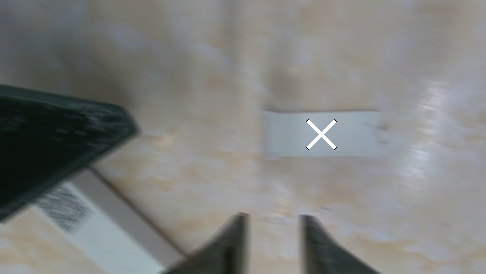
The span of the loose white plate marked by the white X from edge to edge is 24 mm.
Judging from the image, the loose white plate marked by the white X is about 61 mm long.
